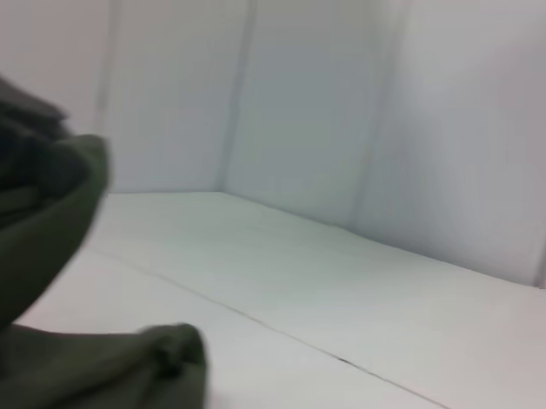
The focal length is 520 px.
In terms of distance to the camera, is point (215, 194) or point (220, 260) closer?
point (220, 260)

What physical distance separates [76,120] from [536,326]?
843 millimetres

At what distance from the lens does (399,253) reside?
105.3 cm

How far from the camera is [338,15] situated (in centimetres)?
115.1

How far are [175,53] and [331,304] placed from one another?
27.21 inches

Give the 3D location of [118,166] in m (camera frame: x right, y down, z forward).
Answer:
(-0.319, -0.079, 1.099)

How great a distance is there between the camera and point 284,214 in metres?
1.228

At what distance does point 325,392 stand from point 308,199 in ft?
2.606

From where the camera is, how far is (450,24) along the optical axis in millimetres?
1016

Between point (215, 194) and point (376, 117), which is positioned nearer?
point (376, 117)

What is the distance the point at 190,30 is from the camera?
3.727ft

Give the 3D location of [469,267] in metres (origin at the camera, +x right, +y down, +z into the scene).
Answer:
(0.380, 0.123, 1.021)

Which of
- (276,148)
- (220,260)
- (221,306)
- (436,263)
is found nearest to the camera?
(221,306)

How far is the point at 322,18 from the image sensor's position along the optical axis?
3.852ft

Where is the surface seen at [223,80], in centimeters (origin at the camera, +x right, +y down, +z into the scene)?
(-11.6, -29.5, 125.4)

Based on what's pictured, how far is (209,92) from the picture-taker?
4.041ft

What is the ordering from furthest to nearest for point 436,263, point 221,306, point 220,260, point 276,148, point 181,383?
point 276,148, point 436,263, point 220,260, point 221,306, point 181,383

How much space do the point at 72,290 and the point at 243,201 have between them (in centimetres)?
75.6

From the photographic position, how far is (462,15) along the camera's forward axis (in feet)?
3.292

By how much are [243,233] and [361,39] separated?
1.616 ft

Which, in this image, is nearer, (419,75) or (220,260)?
(220,260)

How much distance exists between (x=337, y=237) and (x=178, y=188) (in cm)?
40.4

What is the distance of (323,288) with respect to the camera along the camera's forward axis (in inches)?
28.88
